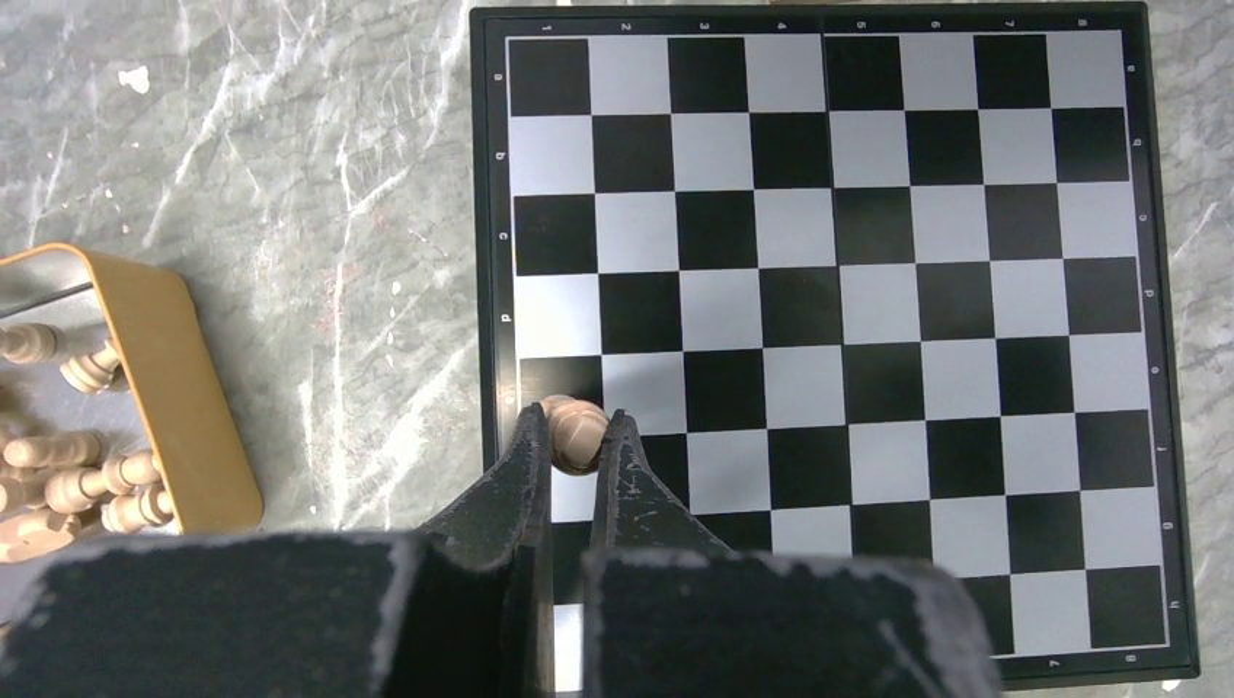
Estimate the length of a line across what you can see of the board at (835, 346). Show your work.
Actual span ≈ 28.0 cm
Endpoints: (483, 355), (1169, 338)
Apparent span = sqrt((1169 - 483)^2 + (355 - 338)^2) = 686 px
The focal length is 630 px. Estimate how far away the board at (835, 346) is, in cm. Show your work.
Distance = focal length * actual span / apparent span = 630 * 28.0 / 686 = 25.7 cm
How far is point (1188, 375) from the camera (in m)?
0.273
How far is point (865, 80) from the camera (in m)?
0.254
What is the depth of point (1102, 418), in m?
0.253
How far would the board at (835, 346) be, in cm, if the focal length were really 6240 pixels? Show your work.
Distance = focal length * actual span / apparent span = 6240 * 28.0 / 686 = 254.7 cm
